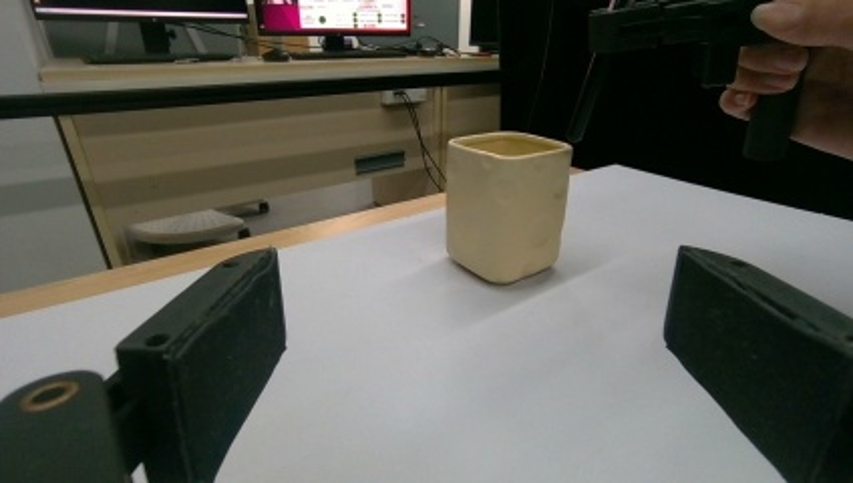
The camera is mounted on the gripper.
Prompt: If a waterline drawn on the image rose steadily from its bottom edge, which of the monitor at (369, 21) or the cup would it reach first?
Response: the cup

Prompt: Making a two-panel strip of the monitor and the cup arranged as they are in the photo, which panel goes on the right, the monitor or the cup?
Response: the cup

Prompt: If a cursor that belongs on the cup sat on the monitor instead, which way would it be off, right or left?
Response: left

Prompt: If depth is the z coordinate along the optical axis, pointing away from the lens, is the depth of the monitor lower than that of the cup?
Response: no

